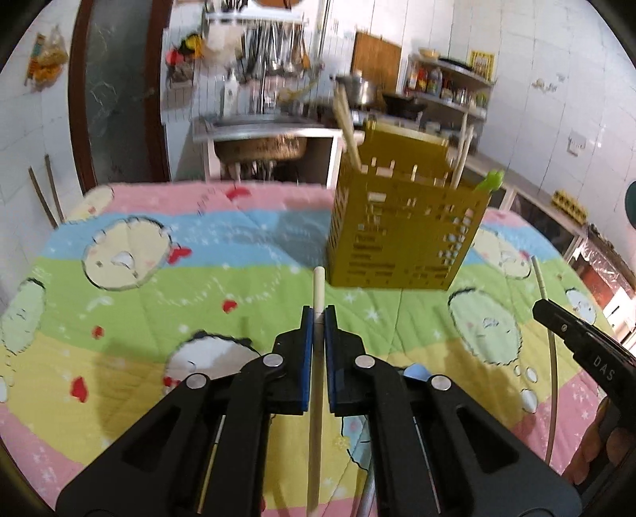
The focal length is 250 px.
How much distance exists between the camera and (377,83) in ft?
4.789

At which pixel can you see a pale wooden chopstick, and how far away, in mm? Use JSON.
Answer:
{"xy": [318, 286], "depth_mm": 130}

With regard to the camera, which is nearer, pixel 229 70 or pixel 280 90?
pixel 229 70

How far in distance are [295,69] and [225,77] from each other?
40.7 cm

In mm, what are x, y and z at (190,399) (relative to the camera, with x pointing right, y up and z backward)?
(-37, -42, -54)

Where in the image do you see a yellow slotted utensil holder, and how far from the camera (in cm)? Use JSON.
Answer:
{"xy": [401, 222], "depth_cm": 21.7}

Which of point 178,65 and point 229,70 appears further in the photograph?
point 229,70

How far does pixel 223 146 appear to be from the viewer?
3.062ft

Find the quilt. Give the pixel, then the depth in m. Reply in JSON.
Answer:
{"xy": [159, 278], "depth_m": 0.227}

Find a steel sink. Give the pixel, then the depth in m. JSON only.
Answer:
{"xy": [258, 135], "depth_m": 0.857}

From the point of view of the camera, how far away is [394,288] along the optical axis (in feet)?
0.872

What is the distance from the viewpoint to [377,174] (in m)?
0.190

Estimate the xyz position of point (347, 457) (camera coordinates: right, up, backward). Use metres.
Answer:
(0.021, -0.144, -0.127)

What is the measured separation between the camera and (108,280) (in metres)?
0.203

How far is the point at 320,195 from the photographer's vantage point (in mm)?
405

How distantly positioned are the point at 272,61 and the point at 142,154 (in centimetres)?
93.4

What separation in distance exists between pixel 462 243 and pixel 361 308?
0.132 metres

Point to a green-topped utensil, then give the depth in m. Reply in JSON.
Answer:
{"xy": [491, 181], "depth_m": 0.191}

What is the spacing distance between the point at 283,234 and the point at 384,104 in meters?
1.539

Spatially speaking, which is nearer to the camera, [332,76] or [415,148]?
[415,148]

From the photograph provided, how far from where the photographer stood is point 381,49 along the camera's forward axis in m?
1.292

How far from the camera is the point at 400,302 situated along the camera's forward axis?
0.251 m
